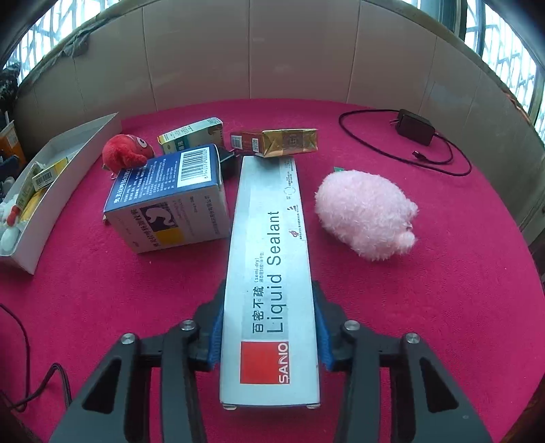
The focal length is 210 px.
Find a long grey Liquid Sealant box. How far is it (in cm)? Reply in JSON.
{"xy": [269, 357], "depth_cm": 7.6}
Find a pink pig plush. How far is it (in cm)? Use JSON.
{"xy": [362, 208], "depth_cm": 12.1}
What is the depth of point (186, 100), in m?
0.34
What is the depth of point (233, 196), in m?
0.18
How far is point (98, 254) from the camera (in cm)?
13.9
